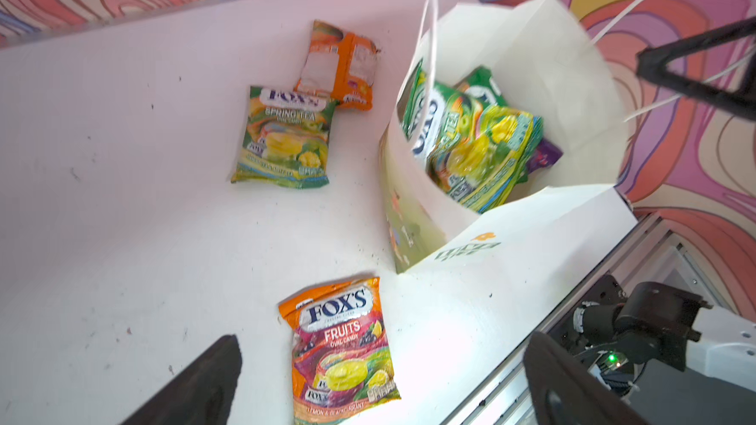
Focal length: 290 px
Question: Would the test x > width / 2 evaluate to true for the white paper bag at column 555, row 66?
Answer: yes

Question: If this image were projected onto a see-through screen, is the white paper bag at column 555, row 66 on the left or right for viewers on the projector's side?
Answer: right

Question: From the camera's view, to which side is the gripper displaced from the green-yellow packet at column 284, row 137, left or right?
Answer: right

